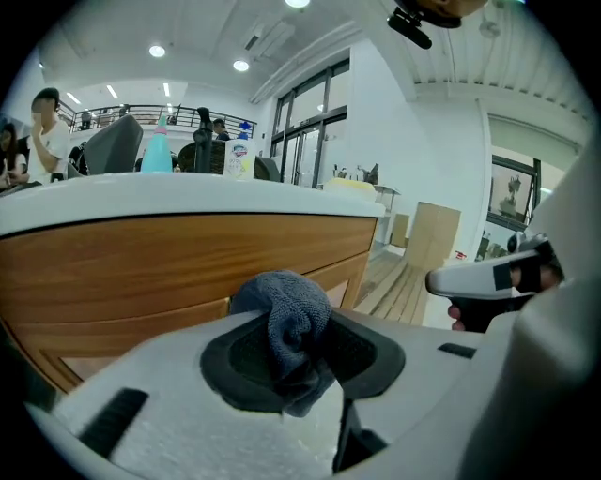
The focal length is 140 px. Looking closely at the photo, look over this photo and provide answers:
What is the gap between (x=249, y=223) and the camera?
0.105 meters

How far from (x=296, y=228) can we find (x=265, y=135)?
5940 mm

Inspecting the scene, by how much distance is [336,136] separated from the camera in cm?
285.7

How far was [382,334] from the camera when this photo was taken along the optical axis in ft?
0.187

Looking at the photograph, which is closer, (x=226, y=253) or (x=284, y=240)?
(x=226, y=253)

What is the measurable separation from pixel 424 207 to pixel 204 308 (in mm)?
2404

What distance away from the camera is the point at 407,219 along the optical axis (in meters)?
1.792

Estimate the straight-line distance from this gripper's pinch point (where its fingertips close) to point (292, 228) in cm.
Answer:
6.9

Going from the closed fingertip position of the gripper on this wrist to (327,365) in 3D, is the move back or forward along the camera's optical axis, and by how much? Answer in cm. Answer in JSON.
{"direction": "back", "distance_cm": 2.7}

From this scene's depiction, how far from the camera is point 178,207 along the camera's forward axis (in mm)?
70

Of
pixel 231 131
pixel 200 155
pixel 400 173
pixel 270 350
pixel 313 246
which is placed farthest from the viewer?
pixel 231 131

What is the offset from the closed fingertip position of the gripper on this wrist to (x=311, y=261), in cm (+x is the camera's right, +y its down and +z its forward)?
(0.6, -2.6, 5.7)

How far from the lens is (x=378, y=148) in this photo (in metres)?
1.953

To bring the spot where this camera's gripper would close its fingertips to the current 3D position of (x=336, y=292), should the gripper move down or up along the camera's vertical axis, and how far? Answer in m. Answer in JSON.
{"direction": "down", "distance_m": 0.052}

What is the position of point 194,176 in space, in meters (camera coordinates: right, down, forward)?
(-0.065, -0.038, 0.072)

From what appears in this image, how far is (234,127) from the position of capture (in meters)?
4.328

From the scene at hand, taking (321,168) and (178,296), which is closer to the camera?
(178,296)

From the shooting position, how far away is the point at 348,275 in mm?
249

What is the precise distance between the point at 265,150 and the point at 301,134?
173.4 centimetres

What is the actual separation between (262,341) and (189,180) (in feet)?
0.366

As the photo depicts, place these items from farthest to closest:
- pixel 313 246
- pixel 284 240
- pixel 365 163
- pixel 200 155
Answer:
pixel 365 163 > pixel 200 155 > pixel 313 246 > pixel 284 240

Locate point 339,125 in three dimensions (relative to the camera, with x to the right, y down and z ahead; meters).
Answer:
(0.929, -2.656, 2.746)

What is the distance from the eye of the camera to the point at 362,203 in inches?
7.83

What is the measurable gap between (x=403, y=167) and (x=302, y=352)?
2.544m

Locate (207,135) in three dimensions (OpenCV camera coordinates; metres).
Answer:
(-0.209, -0.232, 0.244)

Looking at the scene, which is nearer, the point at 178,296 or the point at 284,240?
the point at 178,296

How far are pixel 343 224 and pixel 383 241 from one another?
6.848ft
